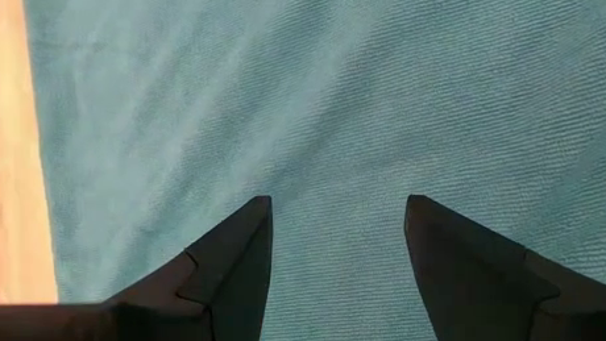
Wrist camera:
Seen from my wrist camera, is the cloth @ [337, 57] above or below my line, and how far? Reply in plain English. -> Go 1.2 in up.
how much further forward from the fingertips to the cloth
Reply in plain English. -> That'd be 2.4 in.
